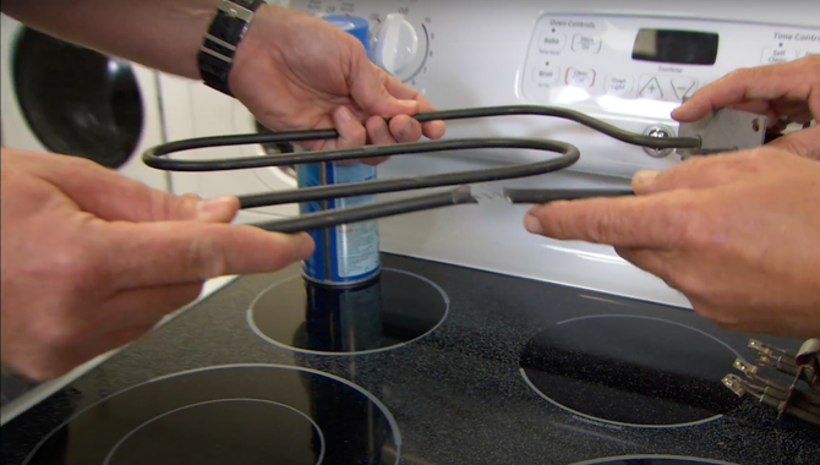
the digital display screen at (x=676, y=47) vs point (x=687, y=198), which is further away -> digital display screen at (x=676, y=47)
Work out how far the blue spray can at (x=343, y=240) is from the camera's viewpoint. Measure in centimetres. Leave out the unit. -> 77.7
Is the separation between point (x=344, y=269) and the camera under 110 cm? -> yes
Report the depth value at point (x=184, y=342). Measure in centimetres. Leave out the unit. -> 71.9
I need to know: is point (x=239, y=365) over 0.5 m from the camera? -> yes
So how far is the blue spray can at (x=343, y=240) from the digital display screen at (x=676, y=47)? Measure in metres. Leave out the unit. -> 0.331
